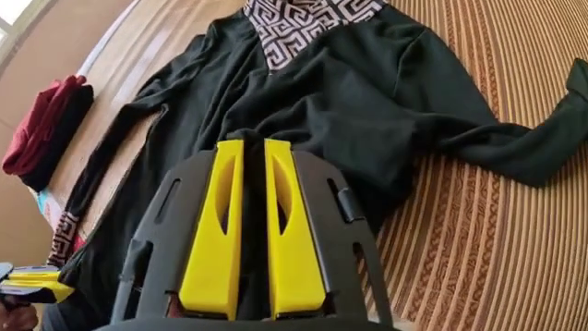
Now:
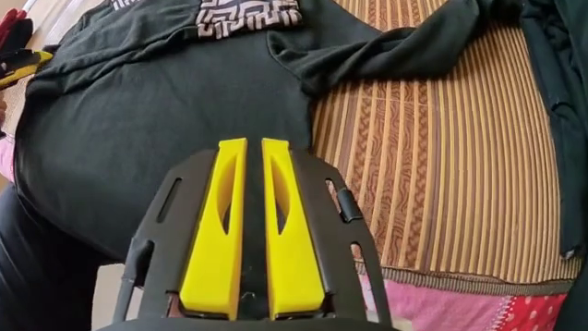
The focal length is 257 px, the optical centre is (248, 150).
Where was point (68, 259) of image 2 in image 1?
hidden
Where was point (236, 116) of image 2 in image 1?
hidden
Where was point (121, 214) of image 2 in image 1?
out of view
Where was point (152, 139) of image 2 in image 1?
hidden
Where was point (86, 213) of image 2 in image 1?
hidden
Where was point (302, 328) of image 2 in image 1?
on the gripper
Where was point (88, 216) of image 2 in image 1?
hidden
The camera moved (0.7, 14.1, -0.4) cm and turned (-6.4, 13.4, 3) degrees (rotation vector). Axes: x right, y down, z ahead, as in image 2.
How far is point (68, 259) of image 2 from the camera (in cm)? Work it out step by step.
Same point in image 1: hidden, so can't triangulate
Estimated depth ≈ 37.0 cm
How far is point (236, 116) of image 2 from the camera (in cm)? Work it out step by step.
Same point in image 1: hidden, so can't triangulate
Estimated depth ≈ 24.3 cm
